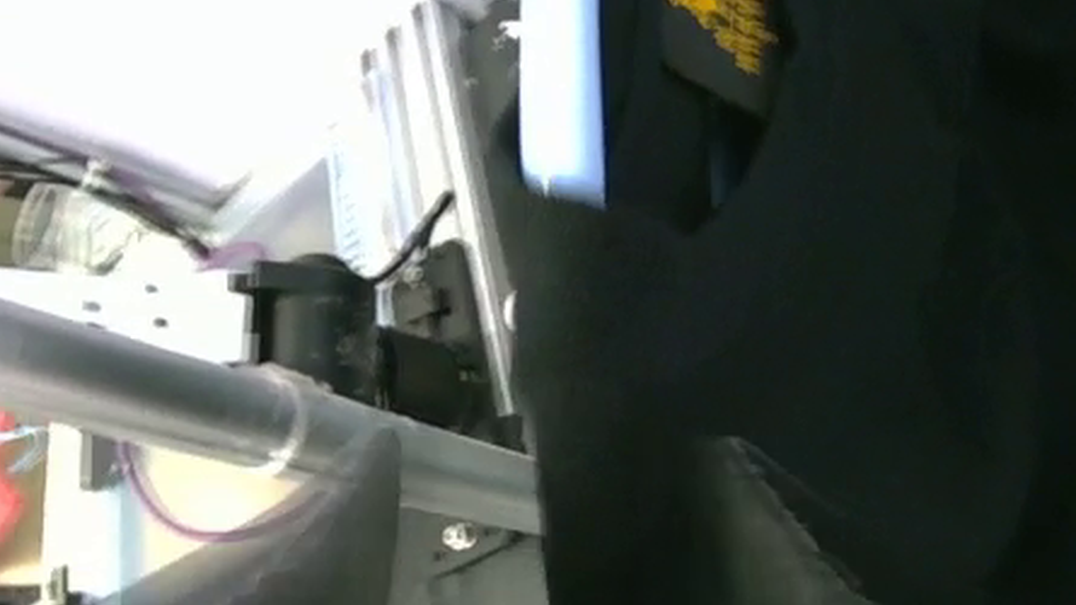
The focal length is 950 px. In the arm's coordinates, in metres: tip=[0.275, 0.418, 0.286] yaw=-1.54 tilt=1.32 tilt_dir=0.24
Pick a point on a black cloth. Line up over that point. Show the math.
Black cloth: at (1065, 27)
Spot straight below the gripper: (1020, 591)
Error right in the picture: about 0.058 m
Error up in the picture: about 0.218 m
Picture right, in the arm's axes = (cos(yaw), sin(yaw)) = (cos(-1.54), sin(-1.54)) = (0.031, -1.000)
Picture up, in the arm's axes = (-sin(yaw), cos(yaw)) = (1.000, 0.031)
Move = error right * picture right + error up * picture up = 0.058 * (0.031, -1.000) + 0.218 * (1.000, 0.031) = (0.220, -0.051) m
Goal = tip + move = (0.275, 0.418) + (0.220, -0.051) = (0.495, 0.367) m
Length of the move = sqrt(0.220^2 + (-0.051)^2) = 0.226 m
Already lined up (within 0.02 m)? 0.226 >= 0.02, so no
